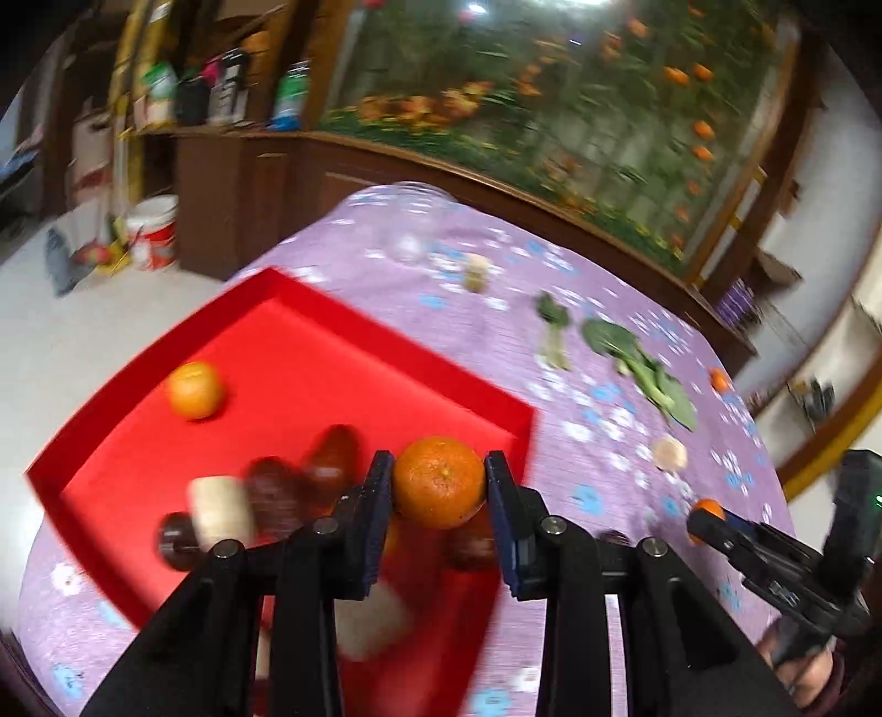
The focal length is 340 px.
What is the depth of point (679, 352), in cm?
53.8
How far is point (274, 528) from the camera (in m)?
0.126
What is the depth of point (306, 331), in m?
0.244
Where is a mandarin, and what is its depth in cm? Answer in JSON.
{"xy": [440, 481], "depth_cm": 10.1}
